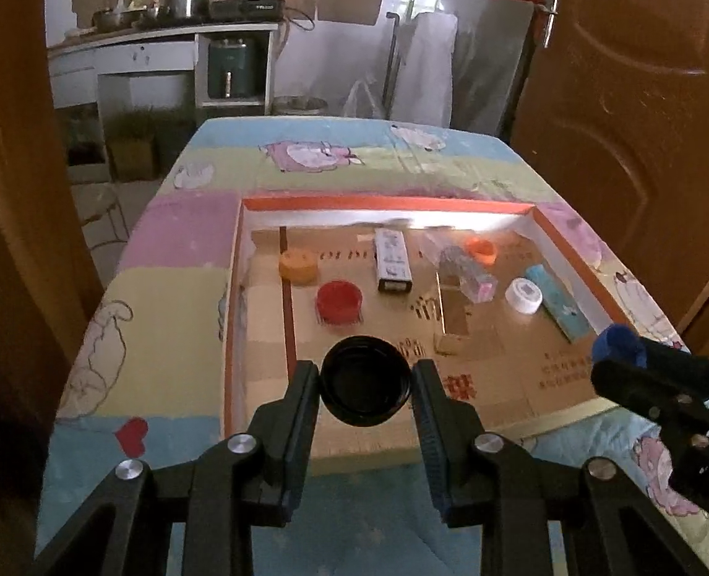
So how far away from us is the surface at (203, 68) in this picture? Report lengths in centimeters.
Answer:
Around 137.4 cm.
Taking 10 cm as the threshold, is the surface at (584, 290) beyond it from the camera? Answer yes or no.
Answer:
Yes.
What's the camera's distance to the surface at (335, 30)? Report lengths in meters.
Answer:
Around 1.675 m.
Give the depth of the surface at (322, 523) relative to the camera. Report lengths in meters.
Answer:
Around 0.163 m.
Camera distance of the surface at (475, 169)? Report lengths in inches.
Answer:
Around 20.0 in.
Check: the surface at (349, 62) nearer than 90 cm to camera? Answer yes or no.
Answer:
No.
